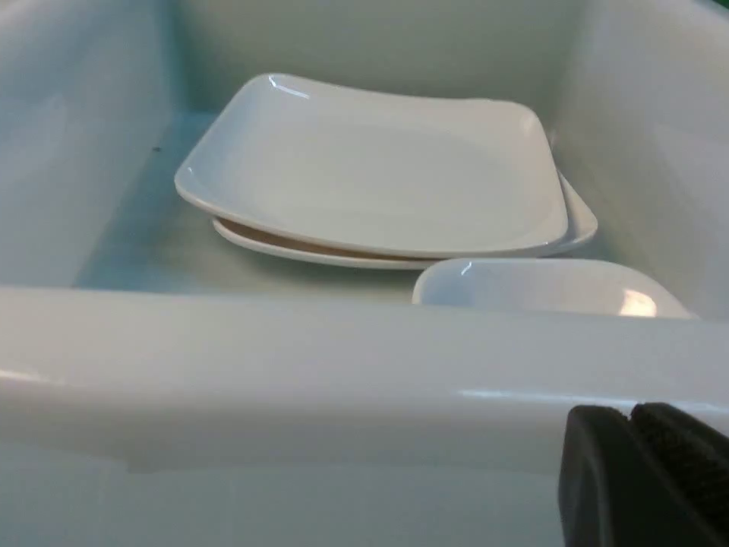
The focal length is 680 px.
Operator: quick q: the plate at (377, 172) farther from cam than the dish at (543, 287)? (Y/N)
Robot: Y
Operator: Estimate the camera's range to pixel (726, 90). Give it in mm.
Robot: 369 mm
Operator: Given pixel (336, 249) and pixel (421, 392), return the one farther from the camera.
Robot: pixel (336, 249)
